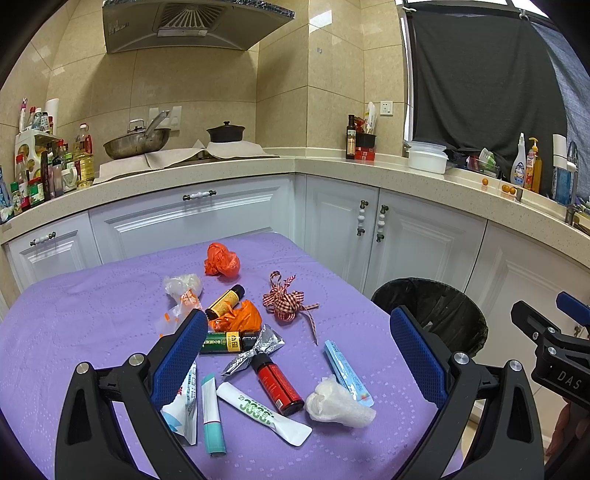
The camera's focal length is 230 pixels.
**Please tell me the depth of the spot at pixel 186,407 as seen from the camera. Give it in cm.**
14 cm

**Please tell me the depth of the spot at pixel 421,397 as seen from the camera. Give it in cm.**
17 cm

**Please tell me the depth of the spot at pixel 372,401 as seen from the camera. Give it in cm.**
18 cm

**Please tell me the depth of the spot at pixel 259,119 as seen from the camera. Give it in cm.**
122 cm

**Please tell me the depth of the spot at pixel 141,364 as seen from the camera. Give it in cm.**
6 cm

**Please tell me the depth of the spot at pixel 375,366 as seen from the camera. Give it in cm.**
22 cm

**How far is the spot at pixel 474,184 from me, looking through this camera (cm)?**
76 cm

